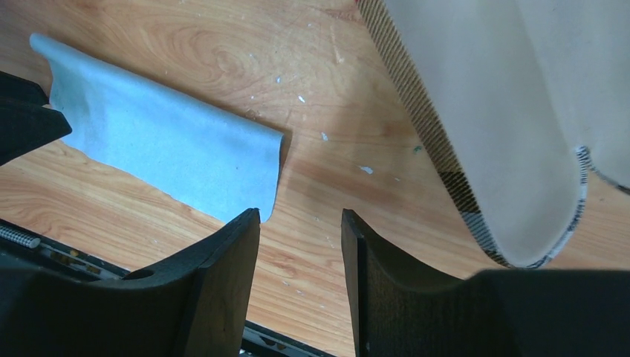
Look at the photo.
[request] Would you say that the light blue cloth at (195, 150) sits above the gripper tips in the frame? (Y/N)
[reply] Y
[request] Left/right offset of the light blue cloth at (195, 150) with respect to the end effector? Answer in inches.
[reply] 2.3 in left
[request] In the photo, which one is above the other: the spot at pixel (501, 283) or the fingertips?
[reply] the fingertips
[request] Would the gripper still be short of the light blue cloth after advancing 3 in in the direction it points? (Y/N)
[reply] N
